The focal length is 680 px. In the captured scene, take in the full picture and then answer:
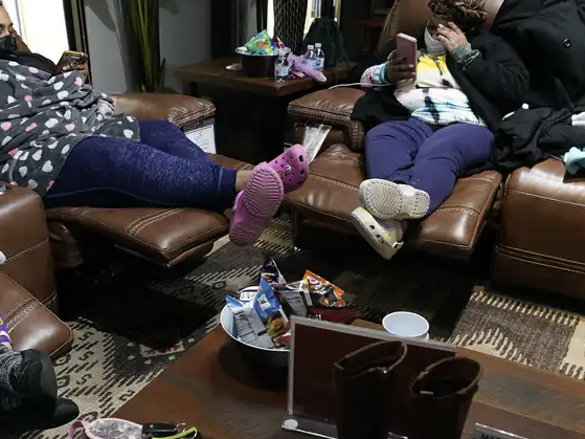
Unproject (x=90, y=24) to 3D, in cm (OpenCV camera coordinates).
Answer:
(-110, -102, 366)

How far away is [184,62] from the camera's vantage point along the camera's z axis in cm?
439

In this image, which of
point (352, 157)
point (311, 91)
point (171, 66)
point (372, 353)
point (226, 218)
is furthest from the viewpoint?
point (171, 66)

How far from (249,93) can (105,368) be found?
164cm

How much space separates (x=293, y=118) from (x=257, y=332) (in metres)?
1.57

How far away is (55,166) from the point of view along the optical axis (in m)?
2.10

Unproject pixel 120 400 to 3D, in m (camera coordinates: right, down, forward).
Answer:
(-0.49, 0.52, 1.84)

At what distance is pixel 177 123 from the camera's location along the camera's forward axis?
2545 mm

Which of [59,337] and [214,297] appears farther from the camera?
[214,297]

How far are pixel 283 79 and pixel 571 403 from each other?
7.26 ft

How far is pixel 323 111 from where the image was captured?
2723 mm

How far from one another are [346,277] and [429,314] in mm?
365

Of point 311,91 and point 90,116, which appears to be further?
point 311,91

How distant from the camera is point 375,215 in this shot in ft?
7.14

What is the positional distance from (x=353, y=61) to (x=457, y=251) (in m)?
1.71

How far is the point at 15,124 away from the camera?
7.25ft

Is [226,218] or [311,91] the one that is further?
[311,91]

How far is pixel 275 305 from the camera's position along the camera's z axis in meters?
1.40

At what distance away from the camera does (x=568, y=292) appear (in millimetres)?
2362

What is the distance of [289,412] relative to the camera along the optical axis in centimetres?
120

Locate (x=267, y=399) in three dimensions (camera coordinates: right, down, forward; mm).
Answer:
(-53, 349, 1273)

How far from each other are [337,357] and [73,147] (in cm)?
133

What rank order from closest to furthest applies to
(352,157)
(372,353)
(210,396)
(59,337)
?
(372,353) → (210,396) → (59,337) → (352,157)
